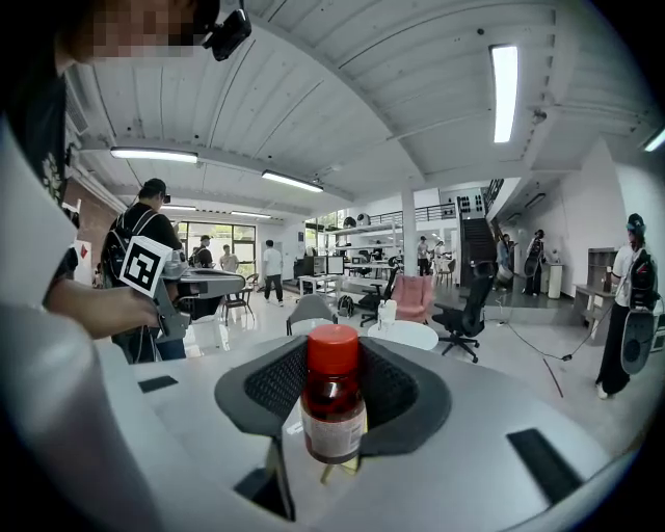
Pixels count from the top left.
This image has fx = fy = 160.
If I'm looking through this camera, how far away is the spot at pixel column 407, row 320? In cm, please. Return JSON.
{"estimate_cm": 224.7}
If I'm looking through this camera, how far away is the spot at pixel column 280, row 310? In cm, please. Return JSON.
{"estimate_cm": 372.2}
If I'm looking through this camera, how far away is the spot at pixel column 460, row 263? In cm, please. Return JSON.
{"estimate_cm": 379.4}
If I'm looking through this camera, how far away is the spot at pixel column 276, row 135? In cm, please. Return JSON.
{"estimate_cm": 178.6}
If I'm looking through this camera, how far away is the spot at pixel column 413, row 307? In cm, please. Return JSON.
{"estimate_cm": 232.0}
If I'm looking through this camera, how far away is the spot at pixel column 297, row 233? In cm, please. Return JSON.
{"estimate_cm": 647.2}
